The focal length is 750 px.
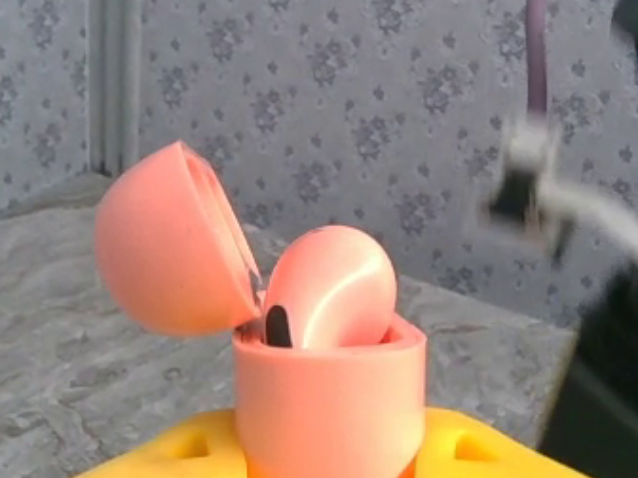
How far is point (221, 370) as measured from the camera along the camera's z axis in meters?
0.551

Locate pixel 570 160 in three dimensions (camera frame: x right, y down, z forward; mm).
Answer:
(225, -71, 666)

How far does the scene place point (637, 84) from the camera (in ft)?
2.023

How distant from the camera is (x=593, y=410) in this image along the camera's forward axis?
23.1cm

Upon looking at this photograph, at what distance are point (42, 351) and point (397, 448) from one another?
51.5cm

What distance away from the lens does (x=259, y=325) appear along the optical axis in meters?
0.082

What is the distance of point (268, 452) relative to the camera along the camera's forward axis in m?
0.076

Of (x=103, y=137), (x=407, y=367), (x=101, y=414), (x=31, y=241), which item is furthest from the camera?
(x=103, y=137)

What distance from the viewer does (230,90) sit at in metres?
0.785

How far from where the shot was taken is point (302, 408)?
0.239ft

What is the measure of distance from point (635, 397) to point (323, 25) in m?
0.559

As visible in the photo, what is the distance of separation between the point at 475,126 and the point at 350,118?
0.415 ft

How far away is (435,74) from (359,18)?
91 mm

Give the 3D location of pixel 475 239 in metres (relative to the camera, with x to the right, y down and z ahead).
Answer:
(0.154, 0.000, 0.741)

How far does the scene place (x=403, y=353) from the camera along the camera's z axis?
0.075 meters

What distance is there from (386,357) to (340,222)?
72.2 cm

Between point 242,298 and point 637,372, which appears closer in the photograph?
point 242,298

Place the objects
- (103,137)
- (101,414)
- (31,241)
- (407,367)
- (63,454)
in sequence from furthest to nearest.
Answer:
(103,137)
(31,241)
(101,414)
(63,454)
(407,367)

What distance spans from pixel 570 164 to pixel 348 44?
0.236m

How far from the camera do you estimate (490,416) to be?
54.6cm

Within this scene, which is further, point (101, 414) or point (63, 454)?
point (101, 414)

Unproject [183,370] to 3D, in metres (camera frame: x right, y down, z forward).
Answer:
(-0.098, 0.095, 0.546)

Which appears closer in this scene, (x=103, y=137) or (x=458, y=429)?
(x=458, y=429)
